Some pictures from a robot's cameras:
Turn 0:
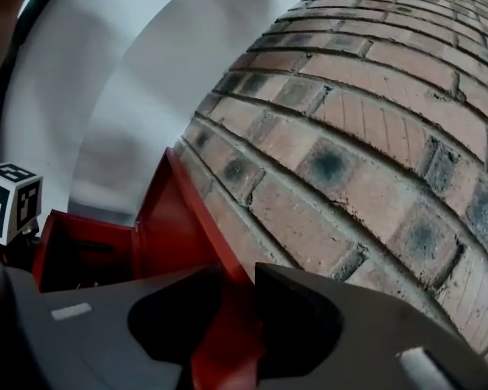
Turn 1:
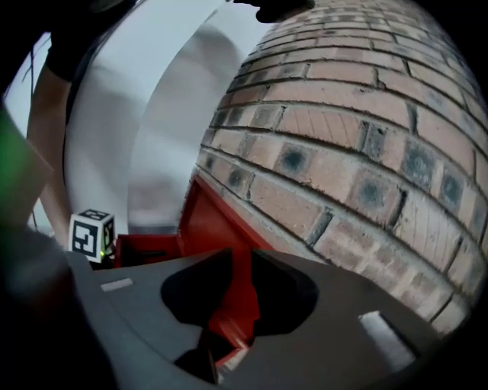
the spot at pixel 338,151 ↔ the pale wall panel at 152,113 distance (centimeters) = 39.2
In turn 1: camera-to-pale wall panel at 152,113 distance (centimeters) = 21.5
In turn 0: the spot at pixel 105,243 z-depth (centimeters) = 25.4
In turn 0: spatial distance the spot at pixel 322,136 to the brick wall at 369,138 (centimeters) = 4.3
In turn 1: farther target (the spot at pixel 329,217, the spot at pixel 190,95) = spot at pixel 190,95
